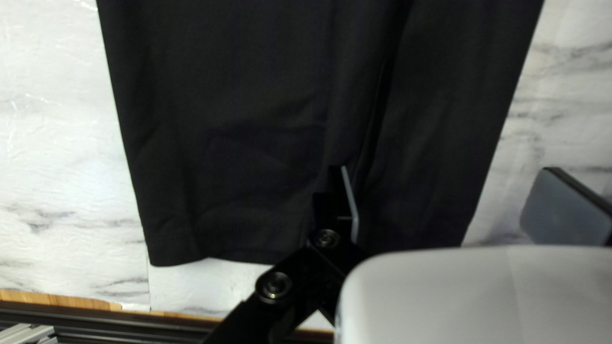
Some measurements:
Q1. Please report the distance between the lens and point (484,230).
A1. 9.4 inches.

Q2. Along the viewing direction, how far away is point (274,323)?
A2. 3.5 inches.

Q3. Please compute the straight-line distance between point (207,86) and point (108,39).
A3. 2.2 inches.

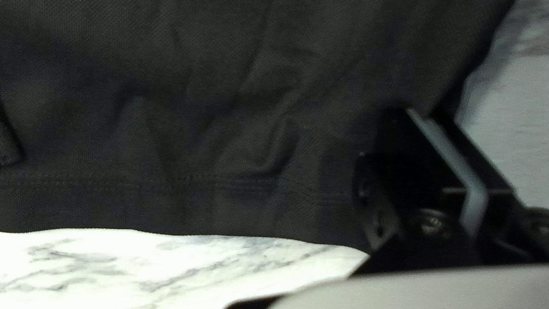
Q4. Please report the distance between the lens and point (544,189).
A4. 10.3 inches.

Q5. Along the viewing direction, how far away is point (42,301)?
A5. 9.6 inches.

Q6. Please compute the straight-line distance between point (544,189) and point (133,20).
A6. 7.0 inches.

